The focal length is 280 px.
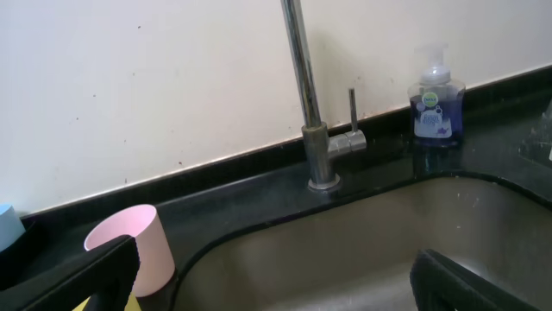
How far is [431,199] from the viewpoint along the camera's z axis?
16.42 inches

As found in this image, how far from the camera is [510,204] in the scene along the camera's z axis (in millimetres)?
363

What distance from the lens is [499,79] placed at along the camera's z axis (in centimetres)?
58.6

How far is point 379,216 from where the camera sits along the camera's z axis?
0.415 meters

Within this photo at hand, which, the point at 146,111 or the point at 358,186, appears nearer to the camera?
the point at 358,186

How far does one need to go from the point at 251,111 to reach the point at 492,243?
40.8 cm

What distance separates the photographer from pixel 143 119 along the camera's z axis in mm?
474

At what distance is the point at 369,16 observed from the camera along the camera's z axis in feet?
1.622

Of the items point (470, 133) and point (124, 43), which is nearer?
point (124, 43)

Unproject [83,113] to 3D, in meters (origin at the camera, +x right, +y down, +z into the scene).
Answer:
(-0.311, -0.073, 0.455)

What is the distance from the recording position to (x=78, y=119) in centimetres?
45.6

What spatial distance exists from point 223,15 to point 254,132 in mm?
197

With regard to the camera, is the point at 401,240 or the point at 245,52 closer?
the point at 401,240

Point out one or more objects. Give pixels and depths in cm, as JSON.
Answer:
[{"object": "soap bottle", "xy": [437, 103], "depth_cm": 47.0}, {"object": "pink cup", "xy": [153, 251], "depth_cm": 31.9}]

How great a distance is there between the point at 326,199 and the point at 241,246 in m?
0.139

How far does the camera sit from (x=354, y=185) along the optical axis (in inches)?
17.06

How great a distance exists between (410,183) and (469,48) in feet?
1.117

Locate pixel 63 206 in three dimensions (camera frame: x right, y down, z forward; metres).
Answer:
(-0.369, 0.085, 0.489)
